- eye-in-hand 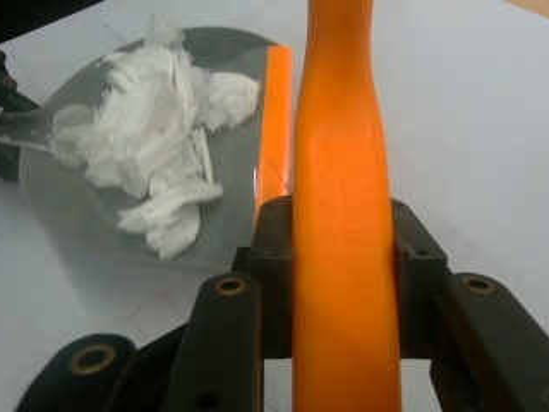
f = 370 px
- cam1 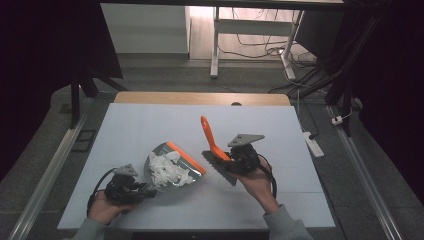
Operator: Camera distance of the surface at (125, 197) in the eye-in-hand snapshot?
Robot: approximately 9 inches
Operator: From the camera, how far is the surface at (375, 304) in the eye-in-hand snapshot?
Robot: approximately 3 inches
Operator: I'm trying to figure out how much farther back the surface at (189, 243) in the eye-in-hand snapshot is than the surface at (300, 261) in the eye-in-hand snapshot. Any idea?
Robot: approximately 6 inches
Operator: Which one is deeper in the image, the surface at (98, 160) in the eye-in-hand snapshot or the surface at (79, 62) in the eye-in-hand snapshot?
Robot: the surface at (79, 62) in the eye-in-hand snapshot
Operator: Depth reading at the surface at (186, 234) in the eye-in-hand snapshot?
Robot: approximately 9 inches
